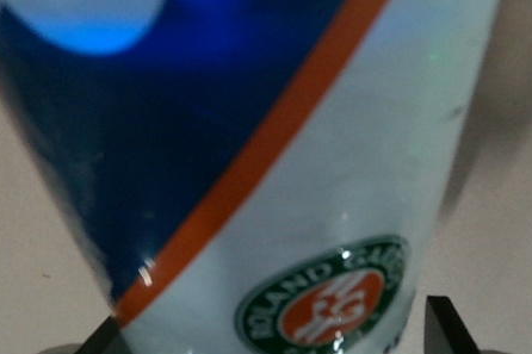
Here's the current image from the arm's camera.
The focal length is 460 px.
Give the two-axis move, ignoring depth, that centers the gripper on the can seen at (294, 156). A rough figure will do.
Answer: right: 1 cm / up: 7 cm
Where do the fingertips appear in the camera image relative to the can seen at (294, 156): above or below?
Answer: below
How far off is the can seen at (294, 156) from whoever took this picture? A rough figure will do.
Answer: around 9 cm
